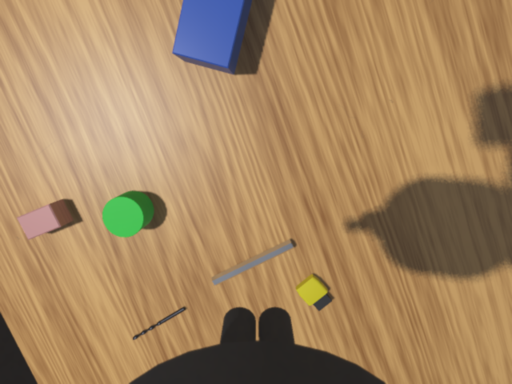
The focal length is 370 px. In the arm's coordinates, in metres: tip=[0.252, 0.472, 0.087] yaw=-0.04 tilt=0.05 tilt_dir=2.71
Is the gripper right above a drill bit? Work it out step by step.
Drill bit: at (160, 322)
Going straight down, the gripper lands at: (266, 210)
Error right in the picture: about -0.099 m
Error up in the picture: about -0.107 m
Picture right, in the arm's axes = (cos(yaw), sin(yaw)) = (cos(-0.04), sin(-0.04)) = (0.999, -0.040)
Picture up, in the arm's axes = (-sin(yaw), cos(yaw)) = (0.040, 0.999)
Move = error right * picture right + error up * picture up = -0.099 * (0.999, -0.040) + (-0.107) * (0.040, 0.999) = (-0.103, -0.103) m
New position = tip + move = (0.252, 0.472) + (-0.103, -0.103) = (0.149, 0.369) m
Distance to move = sqrt((-0.103)^2 + (-0.103)^2) = 0.146 m
Lined up (within 0.02 m)? 0.146 >= 0.02, so no
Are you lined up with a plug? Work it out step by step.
Plug: at (314, 292)
Going straight down, the gripper lands at: (266, 210)
Error right in the picture: about 0.042 m
Error up in the picture: about -0.071 m
Picture right, in the arm's axes = (cos(yaw), sin(yaw)) = (cos(-0.04), sin(-0.04)) = (0.999, -0.040)
Picture up, in the arm's axes = (-sin(yaw), cos(yaw)) = (0.040, 0.999)
Move = error right * picture right + error up * picture up = 0.042 * (0.999, -0.040) + (-0.071) * (0.040, 0.999) = (0.039, -0.073) m
New position = tip + move = (0.252, 0.472) + (0.039, -0.073) = (0.291, 0.399) m
Distance to move = sqrt(0.039^2 + (-0.073)^2) = 0.083 m
Lined up (within 0.02 m)? 0.083 >= 0.02, so no
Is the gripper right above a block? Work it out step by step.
Block: at (45, 219)
Going straight down, the gripper lands at: (266, 210)
Error right in the picture: about -0.186 m
Error up in the picture: about -0.002 m
Picture right, in the arm's axes = (cos(yaw), sin(yaw)) = (cos(-0.04), sin(-0.04)) = (0.999, -0.040)
Picture up, in the arm's axes = (-sin(yaw), cos(yaw)) = (0.040, 0.999)
Move = error right * picture right + error up * picture up = -0.186 * (0.999, -0.040) + (-0.002) * (0.040, 0.999) = (-0.186, 0.005) m
New position = tip + move = (0.252, 0.472) + (-0.186, 0.005) = (0.066, 0.477) m
Distance to move = sqrt((-0.186)^2 + 0.005^2) = 0.186 m
Lined up (within 0.02 m)? 0.186 >= 0.02, so no
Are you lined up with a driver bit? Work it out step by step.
Driver bit: at (252, 262)
Going straight down, the gripper lands at: (266, 210)
Error right in the picture: about -0.012 m
Error up in the picture: about -0.045 m
Picture right, in the arm's axes = (cos(yaw), sin(yaw)) = (cos(-0.04), sin(-0.04)) = (0.999, -0.040)
Picture up, in the arm's axes = (-sin(yaw), cos(yaw)) = (0.040, 0.999)
Move = error right * picture right + error up * picture up = -0.012 * (0.999, -0.040) + (-0.045) * (0.040, 0.999) = (-0.014, -0.044) m
New position = tip + move = (0.252, 0.472) + (-0.014, -0.044) = (0.238, 0.428) m
Distance to move = sqrt((-0.014)^2 + (-0.044)^2) = 0.046 m
Lined up (within 0.02 m)? 0.046 >= 0.02, so no
